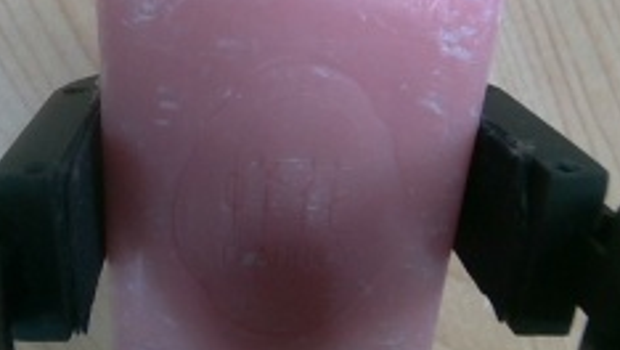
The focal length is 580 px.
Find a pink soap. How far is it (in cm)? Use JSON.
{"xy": [300, 19], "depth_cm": 7.0}
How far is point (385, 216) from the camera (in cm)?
7.8
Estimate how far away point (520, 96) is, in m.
0.149
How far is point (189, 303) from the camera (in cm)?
8.2
